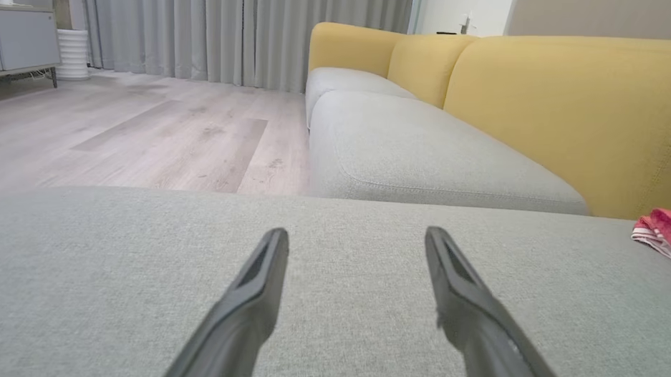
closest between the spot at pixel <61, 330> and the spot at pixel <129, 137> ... the spot at pixel <61, 330>
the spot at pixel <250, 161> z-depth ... 158.9 cm
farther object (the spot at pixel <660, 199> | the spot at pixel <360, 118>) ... the spot at pixel <360, 118>
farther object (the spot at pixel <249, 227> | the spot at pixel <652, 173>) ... the spot at pixel <652, 173>
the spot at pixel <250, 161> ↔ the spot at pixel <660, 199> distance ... 140.0 cm
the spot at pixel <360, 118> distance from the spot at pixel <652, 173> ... 66.3 cm
